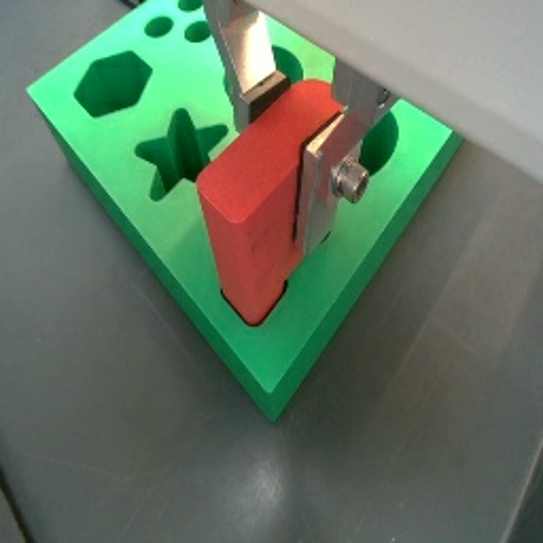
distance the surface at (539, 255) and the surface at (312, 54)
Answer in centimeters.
18.5cm
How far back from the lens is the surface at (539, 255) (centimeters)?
22.0cm
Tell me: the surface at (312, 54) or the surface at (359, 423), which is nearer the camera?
the surface at (359, 423)
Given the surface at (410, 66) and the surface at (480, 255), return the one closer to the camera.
the surface at (410, 66)
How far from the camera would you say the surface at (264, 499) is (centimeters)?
17.2cm
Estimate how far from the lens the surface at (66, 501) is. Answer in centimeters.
17.5cm
